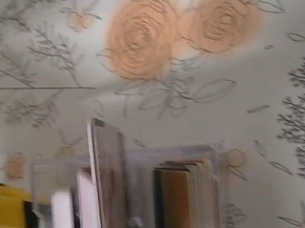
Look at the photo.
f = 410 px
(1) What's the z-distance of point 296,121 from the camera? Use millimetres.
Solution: Maybe 175 millimetres.
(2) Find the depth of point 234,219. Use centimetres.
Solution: 18.5 centimetres.
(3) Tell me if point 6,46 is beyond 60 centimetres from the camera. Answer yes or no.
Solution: no
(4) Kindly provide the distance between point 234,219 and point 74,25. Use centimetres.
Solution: Somewhere around 13.8 centimetres.
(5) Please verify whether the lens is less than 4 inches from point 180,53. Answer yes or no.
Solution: no
